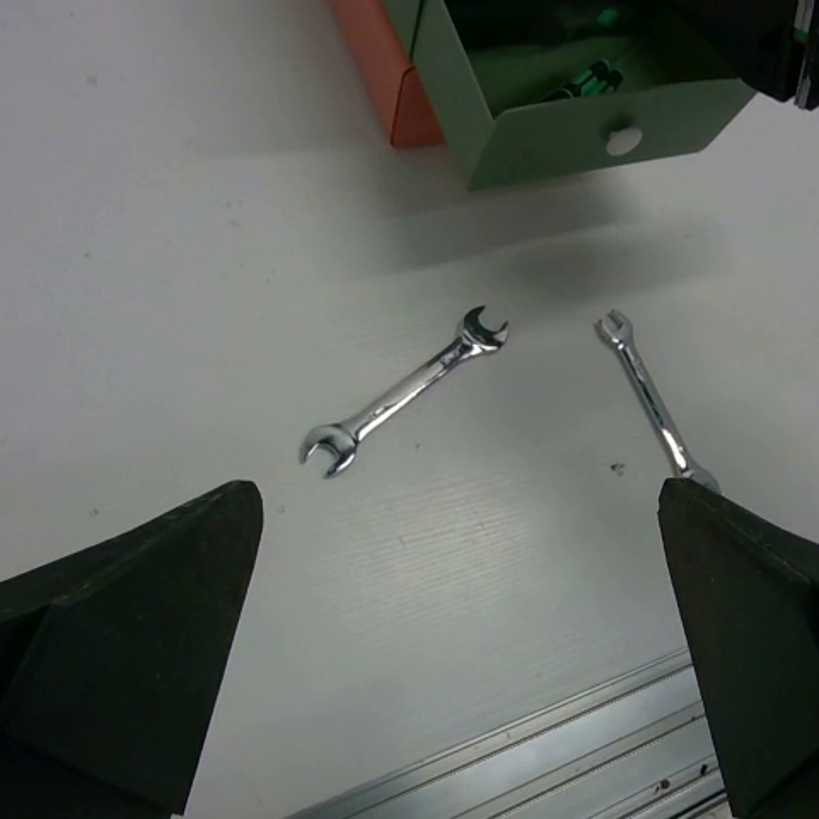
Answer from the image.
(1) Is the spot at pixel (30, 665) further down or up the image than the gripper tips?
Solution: down
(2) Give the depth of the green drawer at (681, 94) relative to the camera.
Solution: 363 mm
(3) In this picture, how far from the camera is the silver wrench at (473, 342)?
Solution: 420 mm
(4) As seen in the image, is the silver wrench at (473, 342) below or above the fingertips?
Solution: above
